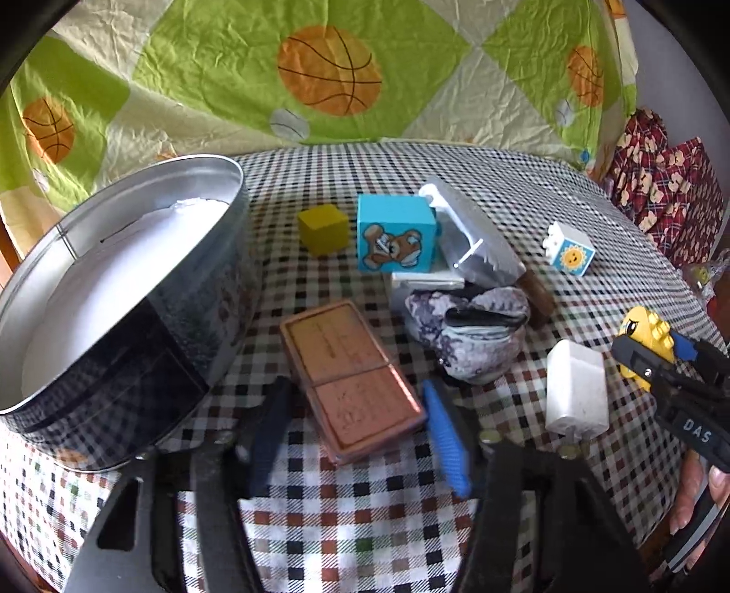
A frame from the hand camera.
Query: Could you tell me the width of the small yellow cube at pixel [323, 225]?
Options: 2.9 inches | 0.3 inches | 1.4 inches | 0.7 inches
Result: 1.4 inches
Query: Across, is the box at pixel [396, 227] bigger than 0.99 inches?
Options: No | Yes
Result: Yes
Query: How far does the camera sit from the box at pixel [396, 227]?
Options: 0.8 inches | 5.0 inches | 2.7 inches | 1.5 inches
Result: 5.0 inches
